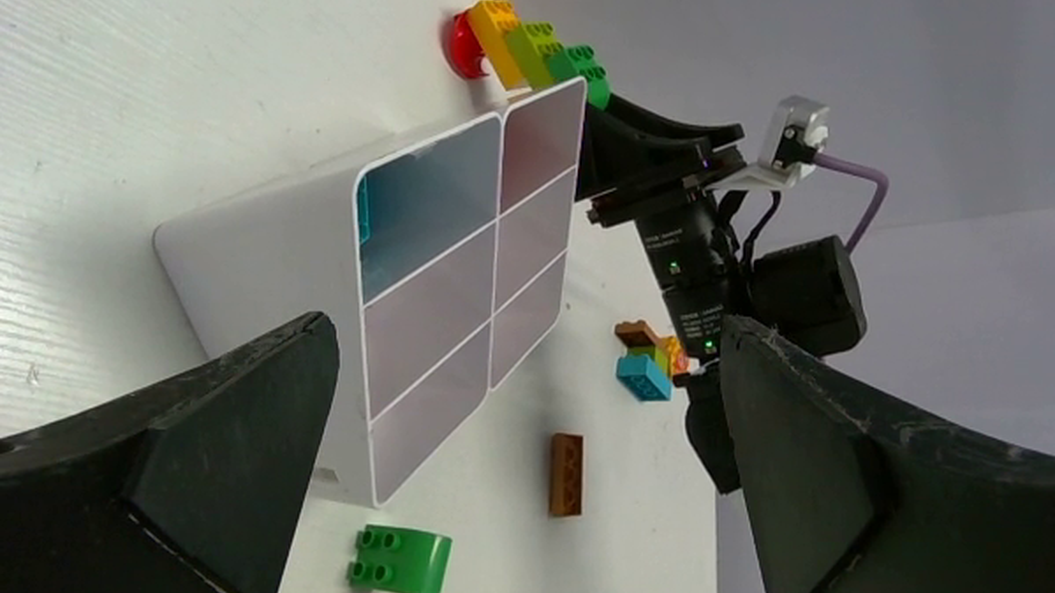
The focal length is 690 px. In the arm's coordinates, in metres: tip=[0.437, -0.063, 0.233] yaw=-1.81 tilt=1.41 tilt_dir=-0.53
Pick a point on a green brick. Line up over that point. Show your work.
Green brick: at (531, 43)
Spot straight below the gripper: (26, 398)
Gap right in the image ≈ 0.213 m
Gap up in the image ≈ 0.266 m
Image right, in the arm's axes = (cos(yaw), sin(yaw)) = (cos(-1.81), sin(-1.81)) = (-0.237, -0.972)
Image up, in the arm's axes = (-sin(yaw), cos(yaw)) = (0.972, -0.237)
Move = gap right × image right + gap up × image up = 0.213 × (-0.237, -0.972) + 0.266 × (0.972, -0.237) = (0.208, -0.270) m
Goal = tip + move = (0.437, -0.063) + (0.208, -0.270) = (0.645, -0.333) m
Length of the move = √(0.208² + (-0.270)²) = 0.341 m
Lined up before the move (within 0.02 m)? 0.341 ≥ 0.02, so no
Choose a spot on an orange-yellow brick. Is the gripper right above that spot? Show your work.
Orange-yellow brick: at (495, 18)
Spot straight below the gripper: (26, 398)
Gap right in the image ≈ 0.205 m
Gap up in the image ≈ 0.291 m
Image right, in the arm's axes = (cos(yaw), sin(yaw)) = (cos(-1.81), sin(-1.81)) = (-0.237, -0.972)
Image up, in the arm's axes = (-sin(yaw), cos(yaw)) = (0.972, -0.237)
Move = gap right × image right + gap up × image up = 0.205 × (-0.237, -0.972) + 0.291 × (0.972, -0.237) = (0.234, -0.268) m
Goal = tip + move = (0.437, -0.063) + (0.234, -0.268) = (0.671, -0.331) m
Length of the move = √(0.234² + (-0.268)²) = 0.356 m
Lined up (within 0.02 m)? 0.356 ≥ 0.02, so no
